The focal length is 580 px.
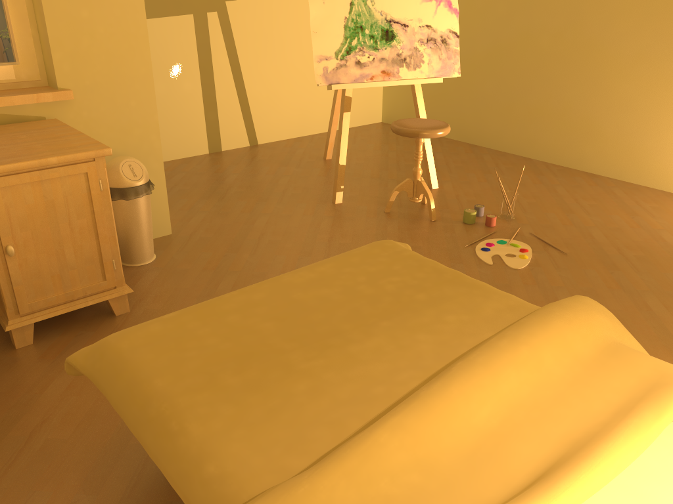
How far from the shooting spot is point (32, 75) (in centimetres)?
269

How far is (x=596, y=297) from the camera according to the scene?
2.66 meters

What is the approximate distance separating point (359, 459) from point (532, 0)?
430 centimetres

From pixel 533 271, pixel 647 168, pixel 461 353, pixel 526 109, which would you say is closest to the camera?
pixel 461 353

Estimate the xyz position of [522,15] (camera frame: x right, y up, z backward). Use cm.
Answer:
(145, 184, -452)

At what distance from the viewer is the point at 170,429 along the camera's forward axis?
1.26m

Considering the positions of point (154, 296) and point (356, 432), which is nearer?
point (356, 432)

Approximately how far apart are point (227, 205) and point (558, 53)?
2.73 m

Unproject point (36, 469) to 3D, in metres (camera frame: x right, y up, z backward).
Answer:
(-0.87, -0.63, -1.69)

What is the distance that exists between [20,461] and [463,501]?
52.8 inches

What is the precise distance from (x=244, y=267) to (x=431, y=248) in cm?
100

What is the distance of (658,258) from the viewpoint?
10.0ft

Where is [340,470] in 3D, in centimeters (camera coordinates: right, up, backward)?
(1, -40, -107)

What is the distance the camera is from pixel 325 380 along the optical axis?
4.59 ft

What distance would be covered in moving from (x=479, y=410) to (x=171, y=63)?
154 inches

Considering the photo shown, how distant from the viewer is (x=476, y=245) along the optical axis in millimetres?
3163

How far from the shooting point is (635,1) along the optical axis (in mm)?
3886

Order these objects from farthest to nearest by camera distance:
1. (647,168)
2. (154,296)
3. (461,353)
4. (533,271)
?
(647,168) → (533,271) → (154,296) → (461,353)

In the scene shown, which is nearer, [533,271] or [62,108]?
[62,108]

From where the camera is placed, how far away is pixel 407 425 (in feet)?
3.86

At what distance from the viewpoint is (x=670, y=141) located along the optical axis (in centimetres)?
395

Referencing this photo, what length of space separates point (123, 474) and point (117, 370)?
0.42 meters

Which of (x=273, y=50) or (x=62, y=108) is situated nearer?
(x=62, y=108)
